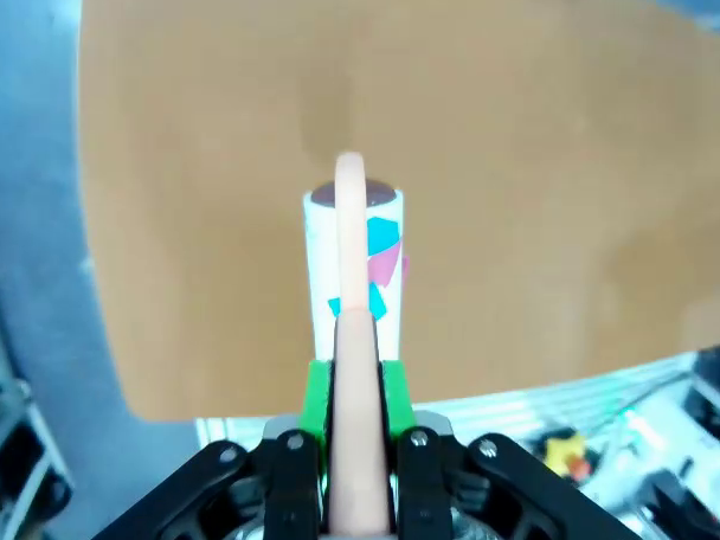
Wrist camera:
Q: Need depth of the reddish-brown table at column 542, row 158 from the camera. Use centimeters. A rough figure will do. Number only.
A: 47
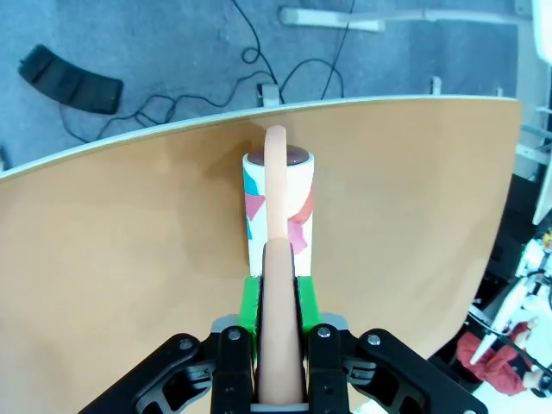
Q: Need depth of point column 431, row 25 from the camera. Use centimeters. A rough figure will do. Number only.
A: 134
